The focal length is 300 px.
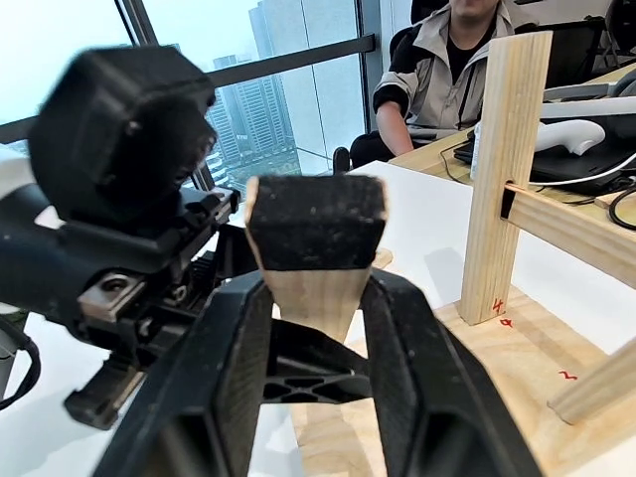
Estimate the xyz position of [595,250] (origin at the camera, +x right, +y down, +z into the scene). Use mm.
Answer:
(158, -3, 172)

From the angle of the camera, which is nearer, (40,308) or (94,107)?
(94,107)

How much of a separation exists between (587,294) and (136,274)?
38.1cm

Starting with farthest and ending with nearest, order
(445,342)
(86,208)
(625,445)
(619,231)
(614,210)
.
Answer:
(614,210) → (625,445) → (619,231) → (86,208) → (445,342)

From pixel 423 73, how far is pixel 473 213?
99.4cm

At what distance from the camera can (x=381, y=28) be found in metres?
1.52

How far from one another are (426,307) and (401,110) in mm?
1129

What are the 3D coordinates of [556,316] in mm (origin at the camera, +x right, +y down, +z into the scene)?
(223, 56, 283)

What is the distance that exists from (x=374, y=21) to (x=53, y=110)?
1898mm

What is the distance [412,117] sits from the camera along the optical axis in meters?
1.09

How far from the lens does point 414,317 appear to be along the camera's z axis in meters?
0.07

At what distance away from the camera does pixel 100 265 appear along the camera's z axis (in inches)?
3.79

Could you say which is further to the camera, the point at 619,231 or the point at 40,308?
the point at 619,231

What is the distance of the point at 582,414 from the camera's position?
0.18 metres

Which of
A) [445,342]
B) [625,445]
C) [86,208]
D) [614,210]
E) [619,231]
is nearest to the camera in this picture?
[445,342]

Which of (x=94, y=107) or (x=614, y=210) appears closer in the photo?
(x=94, y=107)

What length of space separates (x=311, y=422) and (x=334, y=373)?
0.550 feet

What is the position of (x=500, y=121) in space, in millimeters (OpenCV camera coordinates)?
(123, -91, 204)

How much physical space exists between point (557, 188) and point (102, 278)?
1.959ft

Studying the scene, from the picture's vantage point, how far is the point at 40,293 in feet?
0.33

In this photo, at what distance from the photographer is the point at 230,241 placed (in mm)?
155

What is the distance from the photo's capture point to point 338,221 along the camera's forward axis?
0.210ft

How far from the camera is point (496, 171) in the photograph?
217 millimetres
